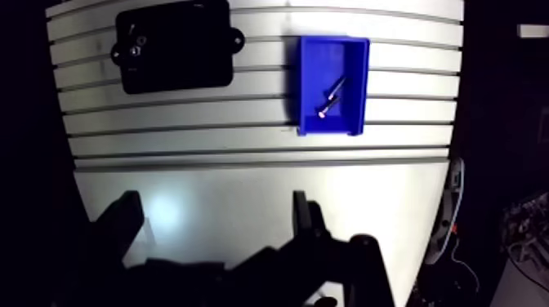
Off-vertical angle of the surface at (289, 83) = 90°
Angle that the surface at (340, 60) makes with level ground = 2°
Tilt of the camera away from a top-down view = 22°
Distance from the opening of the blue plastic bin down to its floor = 7.3 cm
